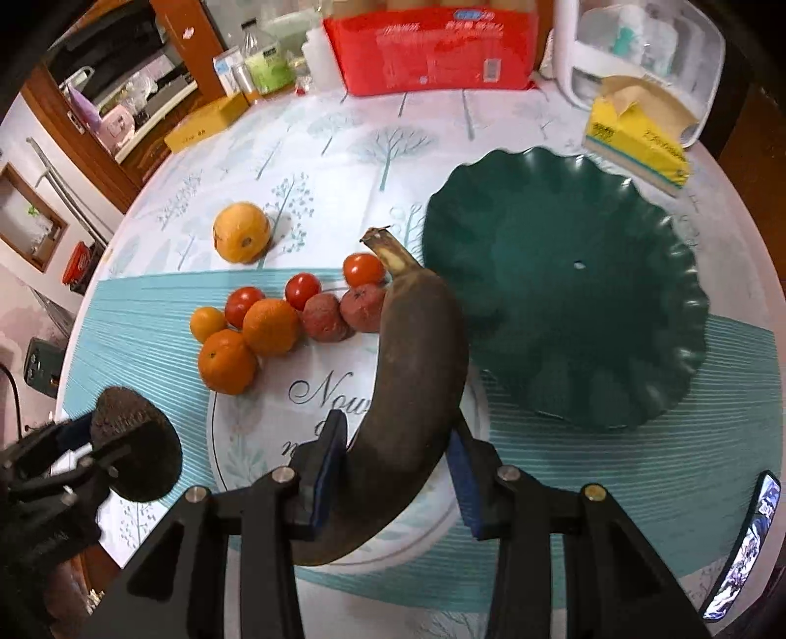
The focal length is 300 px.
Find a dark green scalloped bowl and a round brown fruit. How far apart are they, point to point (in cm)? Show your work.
Dark green scalloped bowl: at (574, 280), depth ≈ 18.0 cm
Round brown fruit: at (361, 303), depth ≈ 17.5 cm
Offset across the image ≈ 14.6 cm
Depth offset = 18.0 - 17.5 = 0.5 cm
Total distance = √(offset across the image² + depth offset²) = √(14.6² + 0.5²) = 14.6 cm
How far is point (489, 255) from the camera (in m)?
0.196
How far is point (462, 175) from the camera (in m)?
0.203
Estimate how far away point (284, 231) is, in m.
0.245
